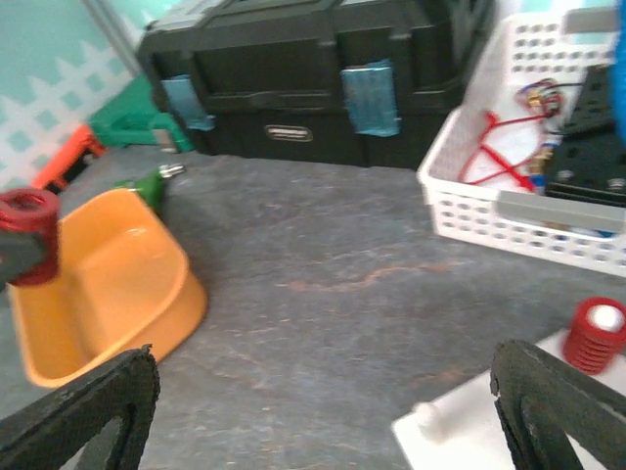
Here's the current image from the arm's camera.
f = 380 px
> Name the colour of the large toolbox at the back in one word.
Black
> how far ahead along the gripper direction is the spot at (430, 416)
7.1 centimeters
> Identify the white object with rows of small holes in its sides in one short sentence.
It is a plastic basket.
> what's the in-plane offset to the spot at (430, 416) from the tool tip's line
Right by 6.4 centimeters, down by 11.2 centimeters
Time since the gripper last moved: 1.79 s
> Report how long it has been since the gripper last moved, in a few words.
1.79 seconds
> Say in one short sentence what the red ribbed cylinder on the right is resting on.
It is resting on a white board.
